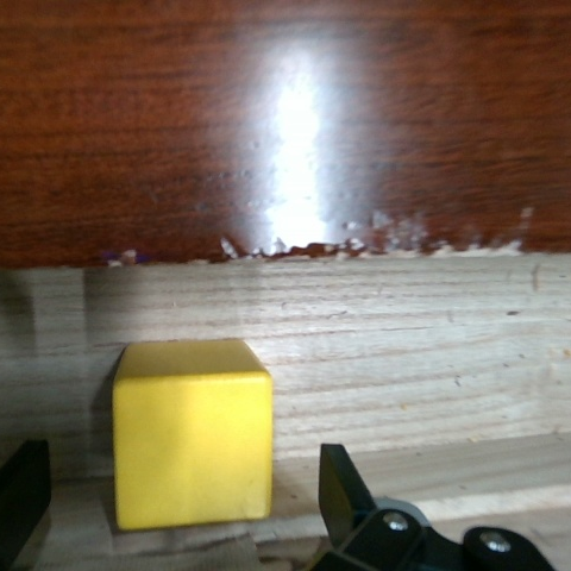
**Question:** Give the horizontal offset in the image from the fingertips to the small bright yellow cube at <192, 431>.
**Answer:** Right 2 millimeters

